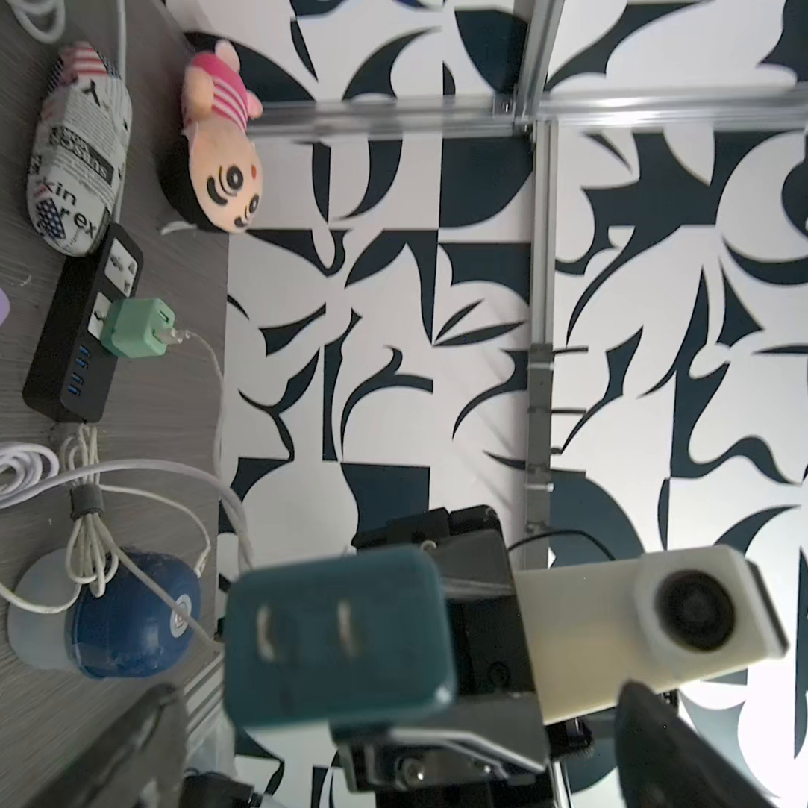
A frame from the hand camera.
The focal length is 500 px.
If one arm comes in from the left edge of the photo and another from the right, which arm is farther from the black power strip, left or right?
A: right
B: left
A: right
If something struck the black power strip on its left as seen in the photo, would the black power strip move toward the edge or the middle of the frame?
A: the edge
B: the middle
B: the middle
